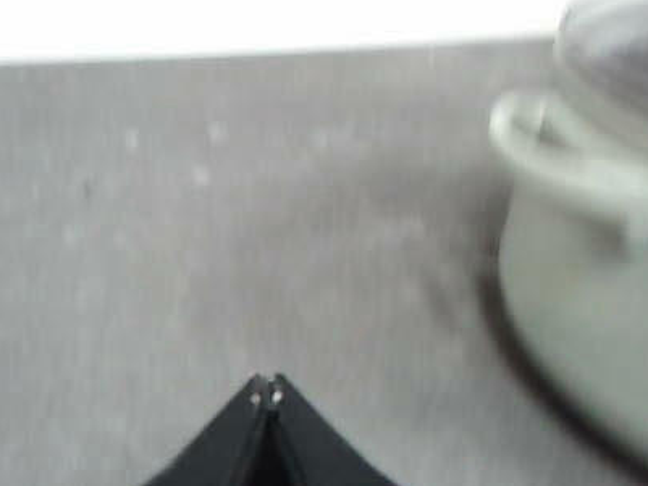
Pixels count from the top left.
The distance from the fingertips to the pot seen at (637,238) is 0.162 metres.
